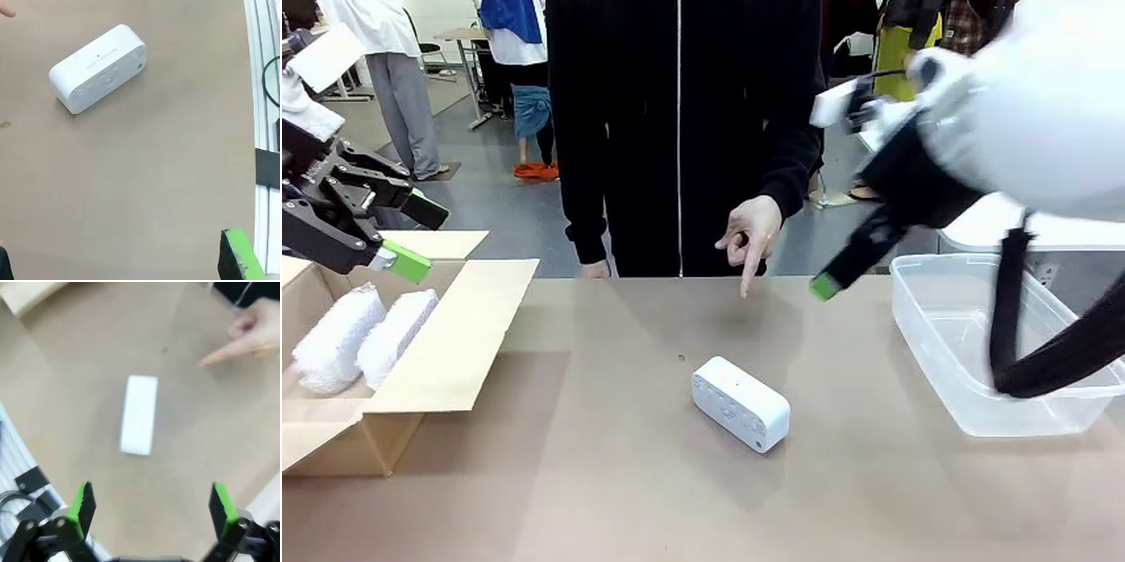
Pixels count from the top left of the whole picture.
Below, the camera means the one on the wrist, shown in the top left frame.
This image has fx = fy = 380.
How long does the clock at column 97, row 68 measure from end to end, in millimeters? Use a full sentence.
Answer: The span of the clock at column 97, row 68 along its longest direction is 137 mm.
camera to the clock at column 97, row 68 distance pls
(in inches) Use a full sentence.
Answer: The z-distance from the camera to the clock at column 97, row 68 is 19.3 in.
